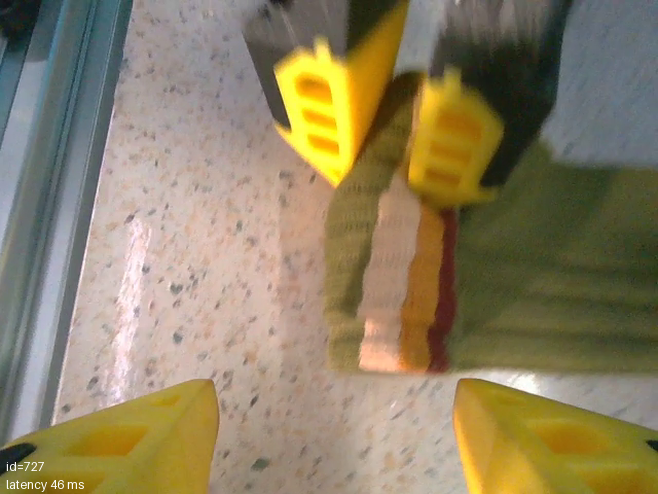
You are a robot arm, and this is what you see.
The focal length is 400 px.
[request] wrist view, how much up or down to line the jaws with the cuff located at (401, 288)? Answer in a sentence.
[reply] Looking through the wrist camera, the vertical separation between the gripper's forward line and the cuff located at (401, 288) is 16mm up.
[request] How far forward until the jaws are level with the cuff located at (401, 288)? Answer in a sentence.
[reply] In the pointing direction, the distance still to close between the jaws and the cuff located at (401, 288) is 24mm.
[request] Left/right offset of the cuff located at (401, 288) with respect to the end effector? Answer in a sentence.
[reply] With respect to the gripper tips, the lateral displacement of the cuff located at (401, 288) is 17mm right.
